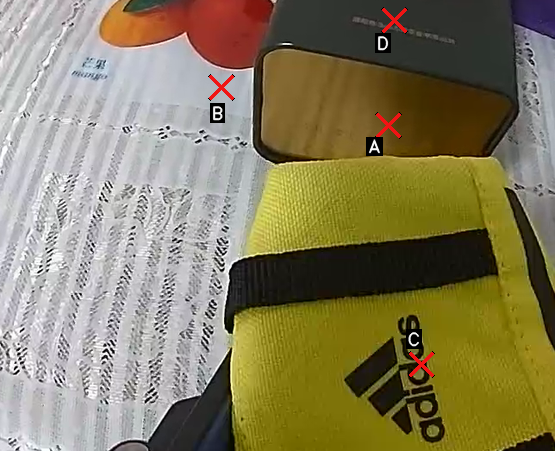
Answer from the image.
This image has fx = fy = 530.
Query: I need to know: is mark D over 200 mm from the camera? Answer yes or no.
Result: no
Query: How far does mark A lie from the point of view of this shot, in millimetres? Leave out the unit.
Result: 163
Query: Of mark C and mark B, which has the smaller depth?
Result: mark C
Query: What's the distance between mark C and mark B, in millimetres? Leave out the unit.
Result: 151
